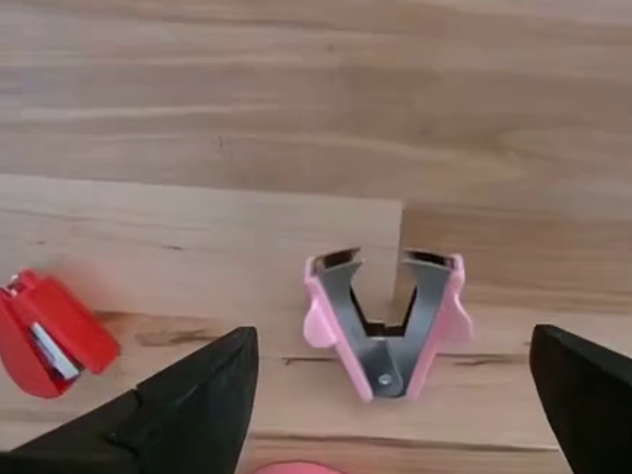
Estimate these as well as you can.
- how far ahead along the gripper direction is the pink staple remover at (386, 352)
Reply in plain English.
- Depth-wise, along the approach, the pink staple remover at (386, 352) lies in front of the fingers by 2.9 cm.
